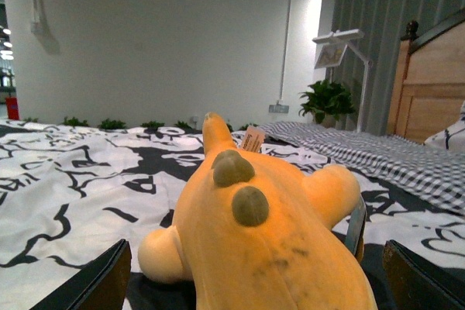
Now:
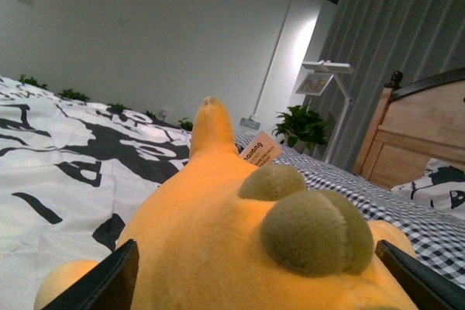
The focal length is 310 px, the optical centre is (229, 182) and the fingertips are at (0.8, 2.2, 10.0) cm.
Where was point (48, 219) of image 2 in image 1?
[129, 220]
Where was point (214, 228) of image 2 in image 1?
[205, 204]
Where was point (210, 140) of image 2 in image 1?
[214, 143]
